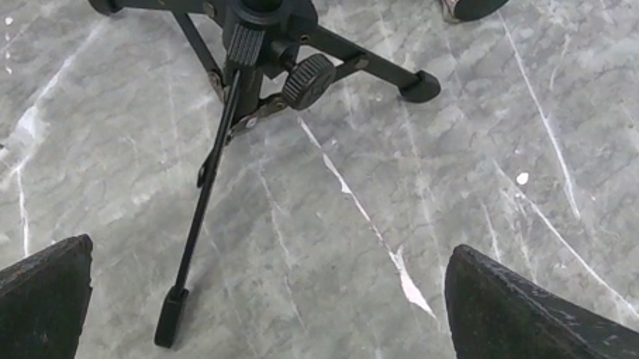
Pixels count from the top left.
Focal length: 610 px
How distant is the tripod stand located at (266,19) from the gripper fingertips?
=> roughly 9.4 cm
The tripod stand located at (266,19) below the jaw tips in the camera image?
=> no
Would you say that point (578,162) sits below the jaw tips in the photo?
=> no
